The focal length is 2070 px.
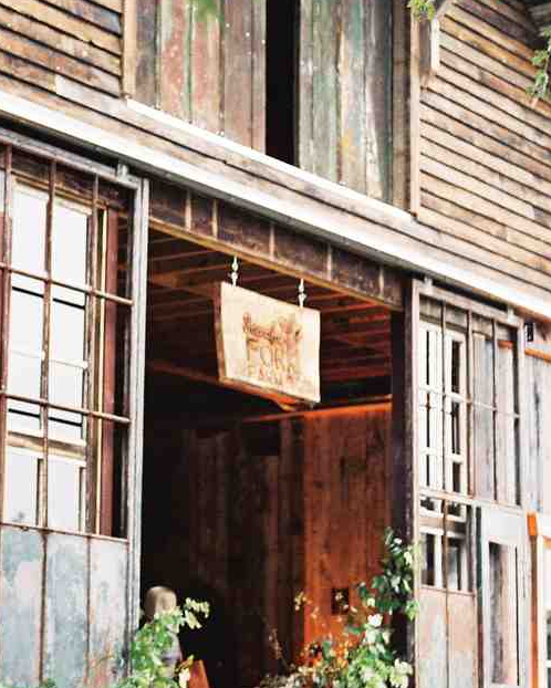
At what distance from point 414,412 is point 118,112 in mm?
3025

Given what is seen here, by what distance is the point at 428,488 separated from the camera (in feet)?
40.0

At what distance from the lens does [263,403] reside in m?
15.2

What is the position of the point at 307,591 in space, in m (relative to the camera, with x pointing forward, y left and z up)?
(14.69, -0.22, -1.75)

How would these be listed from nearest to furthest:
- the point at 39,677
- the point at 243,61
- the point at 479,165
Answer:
the point at 39,677
the point at 243,61
the point at 479,165

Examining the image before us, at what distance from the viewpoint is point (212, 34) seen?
428 inches

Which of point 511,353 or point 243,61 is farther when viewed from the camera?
point 511,353

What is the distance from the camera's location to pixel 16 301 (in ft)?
30.8

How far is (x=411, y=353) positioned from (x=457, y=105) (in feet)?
5.67

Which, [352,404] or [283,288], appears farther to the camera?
[352,404]

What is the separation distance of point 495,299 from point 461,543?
160 centimetres

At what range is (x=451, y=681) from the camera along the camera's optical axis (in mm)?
12094

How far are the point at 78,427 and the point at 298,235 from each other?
2.25 m

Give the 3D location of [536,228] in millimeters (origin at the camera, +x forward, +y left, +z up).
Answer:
(13700, -1727, 767)

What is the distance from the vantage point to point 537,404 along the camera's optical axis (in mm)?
13618

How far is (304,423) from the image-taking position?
15091 mm

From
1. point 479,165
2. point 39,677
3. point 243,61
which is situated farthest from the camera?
point 479,165

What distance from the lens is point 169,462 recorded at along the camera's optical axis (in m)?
15.6

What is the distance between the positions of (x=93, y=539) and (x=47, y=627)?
0.51 m

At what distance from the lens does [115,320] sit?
32.6ft

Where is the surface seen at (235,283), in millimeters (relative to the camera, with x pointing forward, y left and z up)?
(11017, 216, 322)

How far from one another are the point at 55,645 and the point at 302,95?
3.72 m

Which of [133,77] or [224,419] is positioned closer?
[133,77]
